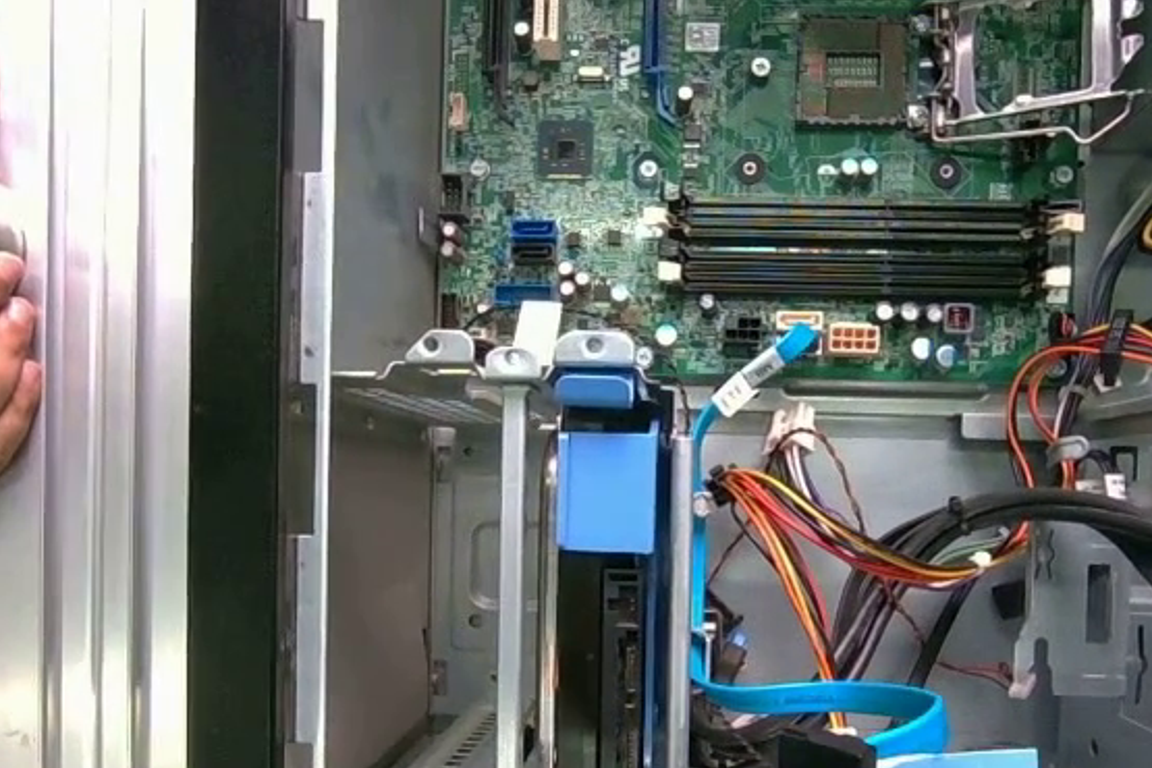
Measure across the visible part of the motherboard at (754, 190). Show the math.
Physical size ≈ 24.4 cm
Endpoints: (443, 190), (1076, 190)
Size in the image = 1076 − 443 = 633 px
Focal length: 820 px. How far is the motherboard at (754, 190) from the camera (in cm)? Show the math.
Distance = focal length × physical size ÷ size in the image = 820 × 24.4 ÷ 633 = 31.6 cm
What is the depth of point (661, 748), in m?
0.193
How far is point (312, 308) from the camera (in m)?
0.175
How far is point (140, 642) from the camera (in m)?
0.350
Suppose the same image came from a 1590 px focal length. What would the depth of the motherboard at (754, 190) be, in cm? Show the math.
Distance = focal length × physical size ÷ size in the image = 1590 × 24.4 ÷ 633 = 61.3 cm
